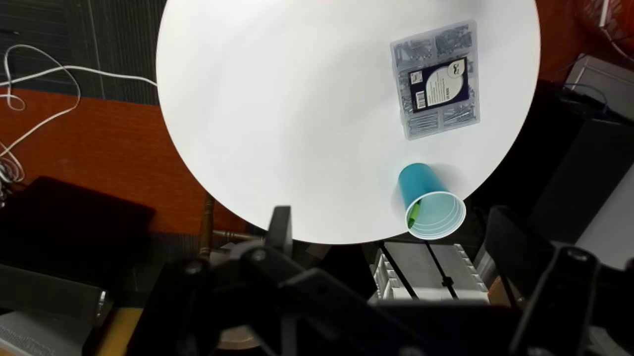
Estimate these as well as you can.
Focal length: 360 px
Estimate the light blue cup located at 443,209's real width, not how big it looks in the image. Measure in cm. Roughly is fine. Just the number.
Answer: 8
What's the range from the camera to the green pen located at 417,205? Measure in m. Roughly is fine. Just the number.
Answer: 0.60
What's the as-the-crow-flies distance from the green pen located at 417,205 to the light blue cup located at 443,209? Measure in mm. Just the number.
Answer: 50
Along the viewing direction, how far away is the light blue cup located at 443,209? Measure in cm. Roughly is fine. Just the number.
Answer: 61
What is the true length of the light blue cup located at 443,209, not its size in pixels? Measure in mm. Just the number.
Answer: 125
